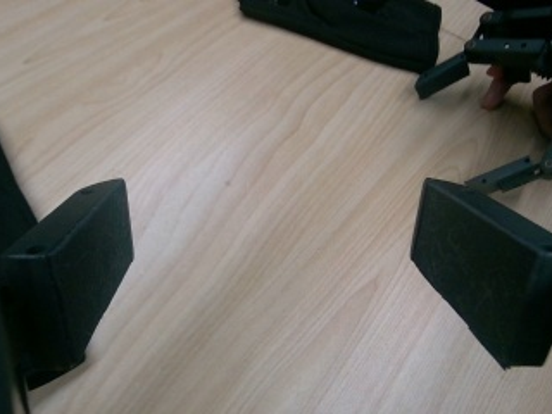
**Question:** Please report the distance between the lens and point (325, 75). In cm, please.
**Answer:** 32.1 centimeters

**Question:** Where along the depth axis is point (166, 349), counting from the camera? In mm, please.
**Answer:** 199 millimeters

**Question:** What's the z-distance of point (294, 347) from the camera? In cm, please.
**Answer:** 21.2 centimeters

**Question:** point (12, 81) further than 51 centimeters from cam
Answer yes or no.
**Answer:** no

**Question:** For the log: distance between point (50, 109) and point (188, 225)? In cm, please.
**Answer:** 13.5 centimeters

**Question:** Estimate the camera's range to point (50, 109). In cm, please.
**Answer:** 25.6 centimeters

